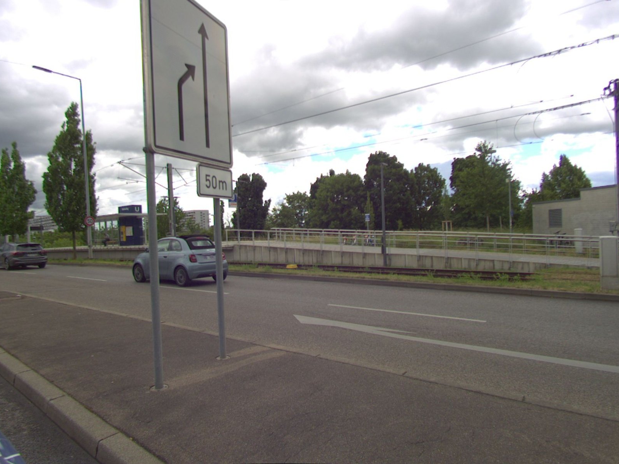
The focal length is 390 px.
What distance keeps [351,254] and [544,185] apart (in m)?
34.1

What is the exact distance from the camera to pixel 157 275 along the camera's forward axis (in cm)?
1198

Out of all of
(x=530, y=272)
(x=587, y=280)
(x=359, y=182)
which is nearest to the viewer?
(x=587, y=280)

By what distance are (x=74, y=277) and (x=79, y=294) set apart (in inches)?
227

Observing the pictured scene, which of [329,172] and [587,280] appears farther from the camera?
[329,172]

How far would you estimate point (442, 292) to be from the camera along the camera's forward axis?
9.68 m

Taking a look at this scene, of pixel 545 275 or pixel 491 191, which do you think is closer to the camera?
pixel 545 275

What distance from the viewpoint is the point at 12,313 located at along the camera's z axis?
22.6 feet

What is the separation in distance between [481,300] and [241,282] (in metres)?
6.98

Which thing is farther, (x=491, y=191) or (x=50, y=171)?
(x=491, y=191)

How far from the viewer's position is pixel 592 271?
43.3ft

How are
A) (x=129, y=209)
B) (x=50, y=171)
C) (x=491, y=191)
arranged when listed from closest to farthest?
1. (x=50, y=171)
2. (x=491, y=191)
3. (x=129, y=209)

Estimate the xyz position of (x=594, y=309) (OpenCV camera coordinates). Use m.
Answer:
(5.18, 1.38, 7.38)

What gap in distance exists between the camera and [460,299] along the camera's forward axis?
8.57m

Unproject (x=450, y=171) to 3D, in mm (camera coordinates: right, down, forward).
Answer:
(16224, -6726, 45550)

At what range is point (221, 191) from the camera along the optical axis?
4207 millimetres

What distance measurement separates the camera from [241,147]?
4.35 metres

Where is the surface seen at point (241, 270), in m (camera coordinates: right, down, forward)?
(-2.06, 1.14, 11.67)

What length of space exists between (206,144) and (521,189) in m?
36.3

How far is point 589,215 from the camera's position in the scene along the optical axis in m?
26.6

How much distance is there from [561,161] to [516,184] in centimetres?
1821

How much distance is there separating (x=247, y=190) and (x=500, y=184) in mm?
36542

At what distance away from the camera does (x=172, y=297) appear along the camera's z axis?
963 cm
